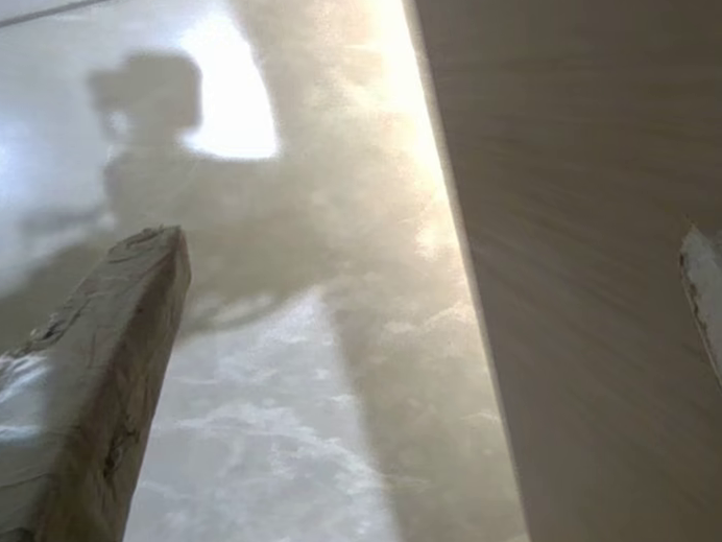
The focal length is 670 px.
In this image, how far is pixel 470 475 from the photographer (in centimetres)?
64.2

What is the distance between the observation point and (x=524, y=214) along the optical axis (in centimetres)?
25.3

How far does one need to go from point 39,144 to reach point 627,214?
1.452 ft

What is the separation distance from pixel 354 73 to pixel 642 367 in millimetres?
380

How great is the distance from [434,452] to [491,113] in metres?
0.436

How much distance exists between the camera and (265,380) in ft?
1.891

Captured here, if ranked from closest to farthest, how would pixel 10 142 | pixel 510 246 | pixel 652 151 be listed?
1. pixel 652 151
2. pixel 510 246
3. pixel 10 142

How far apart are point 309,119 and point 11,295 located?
0.866ft

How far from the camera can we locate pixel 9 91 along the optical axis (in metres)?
0.487

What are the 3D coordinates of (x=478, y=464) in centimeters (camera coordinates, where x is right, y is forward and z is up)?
(11.5, 64.2, -18.7)

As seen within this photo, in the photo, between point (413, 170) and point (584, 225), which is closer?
point (584, 225)

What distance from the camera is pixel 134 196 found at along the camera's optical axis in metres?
0.520

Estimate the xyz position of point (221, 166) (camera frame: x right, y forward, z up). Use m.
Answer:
(-0.106, 0.528, 0.080)

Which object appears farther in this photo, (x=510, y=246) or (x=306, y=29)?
(x=306, y=29)

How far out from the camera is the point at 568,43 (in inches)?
7.85

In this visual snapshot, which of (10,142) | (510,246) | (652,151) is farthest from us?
(10,142)

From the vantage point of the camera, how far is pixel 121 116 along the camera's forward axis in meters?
0.505

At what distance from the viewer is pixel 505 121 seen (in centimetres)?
24.9

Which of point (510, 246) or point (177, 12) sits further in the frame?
point (177, 12)

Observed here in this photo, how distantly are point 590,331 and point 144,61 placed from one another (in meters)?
0.397

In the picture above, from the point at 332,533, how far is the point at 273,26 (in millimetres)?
445

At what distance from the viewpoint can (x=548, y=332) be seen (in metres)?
0.267

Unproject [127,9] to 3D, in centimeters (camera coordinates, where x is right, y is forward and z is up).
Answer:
(-16.5, 48.9, 18.5)
